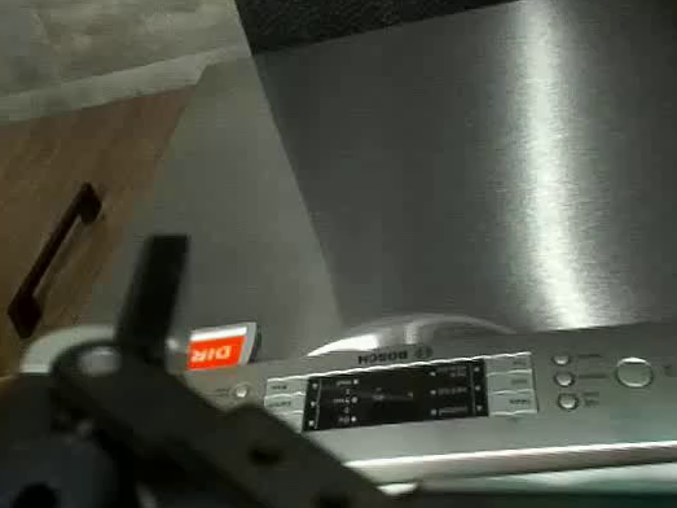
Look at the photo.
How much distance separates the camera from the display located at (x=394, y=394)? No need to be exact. Roughly 63 cm from the viewpoint.
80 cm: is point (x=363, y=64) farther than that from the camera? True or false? True
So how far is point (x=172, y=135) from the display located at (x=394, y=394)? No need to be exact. Roughly 56 cm.
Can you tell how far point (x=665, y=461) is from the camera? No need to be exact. About 56 cm.
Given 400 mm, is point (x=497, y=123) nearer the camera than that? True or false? False
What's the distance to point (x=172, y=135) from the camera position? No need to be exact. Around 109 cm.
